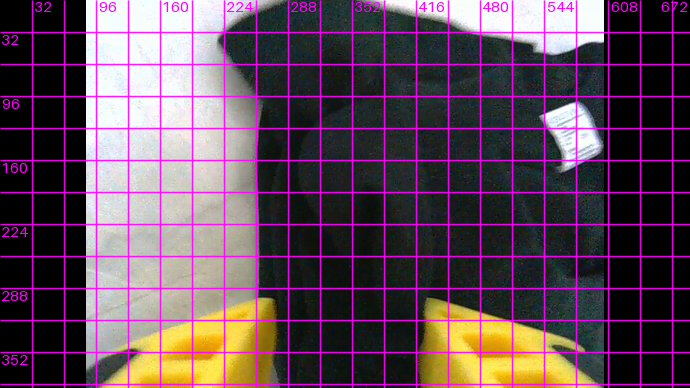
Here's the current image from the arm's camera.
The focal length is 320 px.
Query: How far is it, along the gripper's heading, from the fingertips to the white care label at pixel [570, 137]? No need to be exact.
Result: 3 inches.
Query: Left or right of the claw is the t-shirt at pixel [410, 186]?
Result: Right.
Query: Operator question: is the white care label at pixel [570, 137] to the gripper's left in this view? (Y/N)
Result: N.
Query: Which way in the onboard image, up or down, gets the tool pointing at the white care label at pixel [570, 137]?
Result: Up.
